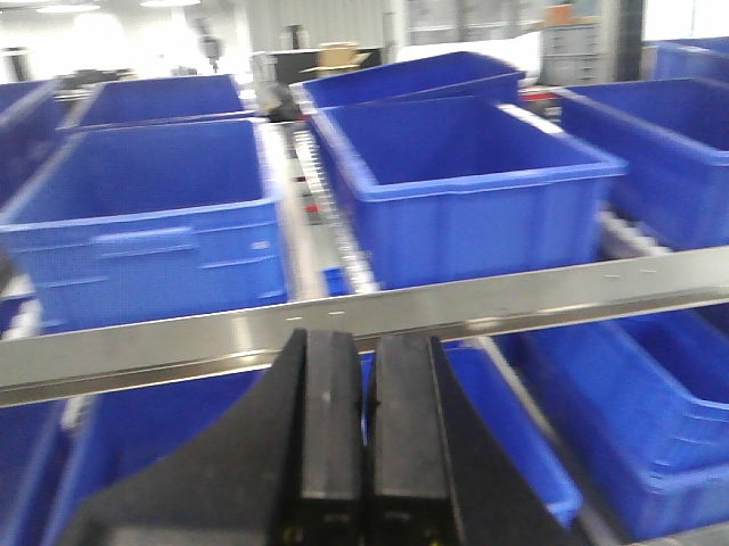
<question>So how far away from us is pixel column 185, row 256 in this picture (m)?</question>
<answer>0.684 m</answer>
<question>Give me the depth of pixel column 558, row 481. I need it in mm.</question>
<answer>839 mm</answer>
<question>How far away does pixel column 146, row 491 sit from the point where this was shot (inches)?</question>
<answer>2.5 in</answer>
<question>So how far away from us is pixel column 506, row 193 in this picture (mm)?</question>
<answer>716 mm</answer>
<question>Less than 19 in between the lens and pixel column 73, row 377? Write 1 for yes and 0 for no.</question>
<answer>0</answer>
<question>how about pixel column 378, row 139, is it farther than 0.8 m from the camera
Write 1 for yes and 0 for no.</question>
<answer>1</answer>
